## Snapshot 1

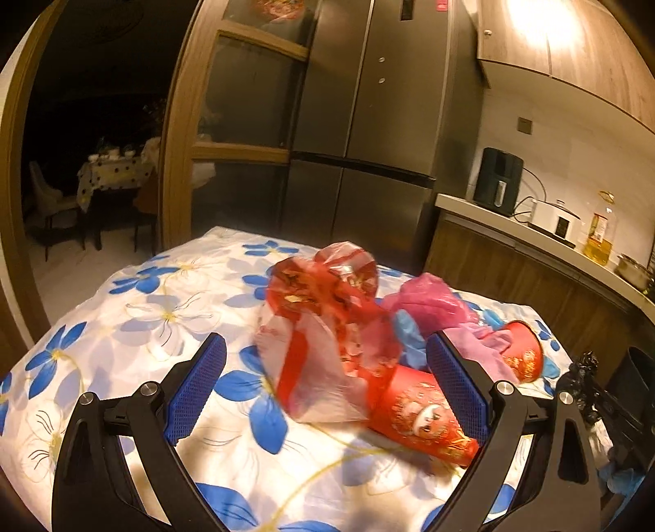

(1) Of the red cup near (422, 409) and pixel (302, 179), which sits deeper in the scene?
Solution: pixel (302, 179)
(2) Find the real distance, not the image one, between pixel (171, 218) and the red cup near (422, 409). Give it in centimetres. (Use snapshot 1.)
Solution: ~106.7 centimetres
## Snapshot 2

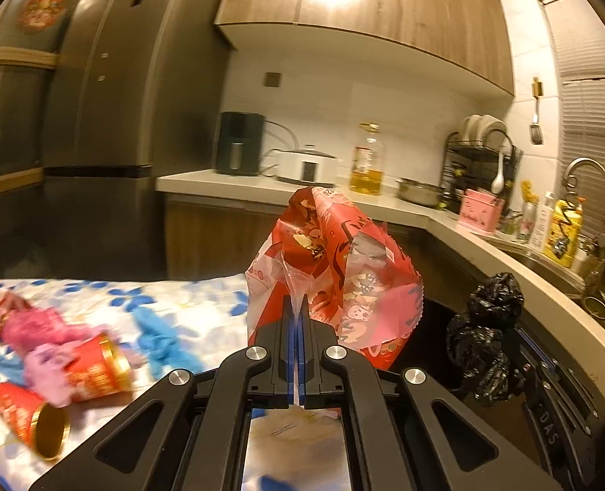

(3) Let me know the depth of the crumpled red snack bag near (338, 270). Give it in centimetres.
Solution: ~12.6 centimetres
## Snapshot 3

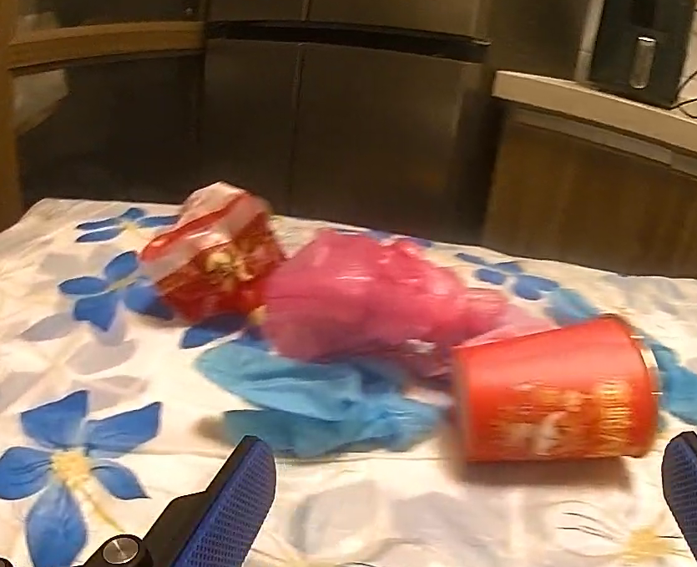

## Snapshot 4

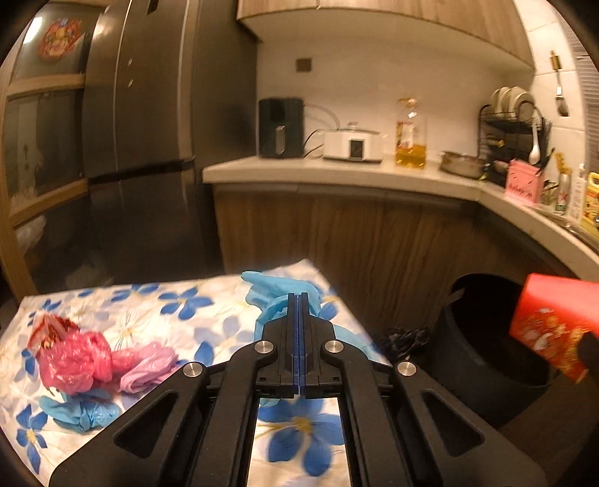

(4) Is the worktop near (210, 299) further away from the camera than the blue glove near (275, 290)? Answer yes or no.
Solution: yes
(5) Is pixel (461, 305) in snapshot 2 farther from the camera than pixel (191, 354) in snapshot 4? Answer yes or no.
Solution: yes
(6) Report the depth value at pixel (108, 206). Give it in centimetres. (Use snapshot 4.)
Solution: ~77.4 centimetres
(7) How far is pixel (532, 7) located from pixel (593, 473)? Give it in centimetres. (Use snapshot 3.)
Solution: ~95.2 centimetres
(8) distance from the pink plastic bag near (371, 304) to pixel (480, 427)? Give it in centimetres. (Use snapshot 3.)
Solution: ~6.8 centimetres
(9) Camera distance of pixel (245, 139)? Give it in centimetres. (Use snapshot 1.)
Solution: ~105.1 centimetres
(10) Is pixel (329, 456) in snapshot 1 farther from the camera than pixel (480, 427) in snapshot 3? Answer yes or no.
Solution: no
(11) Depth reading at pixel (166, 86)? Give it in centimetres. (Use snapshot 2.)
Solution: ~65.6 centimetres
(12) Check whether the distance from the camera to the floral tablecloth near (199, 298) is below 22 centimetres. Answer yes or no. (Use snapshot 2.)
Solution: no
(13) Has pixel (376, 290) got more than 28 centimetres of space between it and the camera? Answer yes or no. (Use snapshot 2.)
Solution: no
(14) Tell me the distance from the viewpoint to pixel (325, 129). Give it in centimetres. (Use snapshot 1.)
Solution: ~97.0 centimetres
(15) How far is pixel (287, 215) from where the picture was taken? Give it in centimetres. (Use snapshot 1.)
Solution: ~122.6 centimetres
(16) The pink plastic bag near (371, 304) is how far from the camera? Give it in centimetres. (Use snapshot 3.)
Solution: ~21.2 centimetres
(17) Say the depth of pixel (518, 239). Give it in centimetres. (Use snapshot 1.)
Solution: ~68.4 centimetres
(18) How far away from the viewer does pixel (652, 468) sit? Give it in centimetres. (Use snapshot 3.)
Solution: ~21.4 centimetres
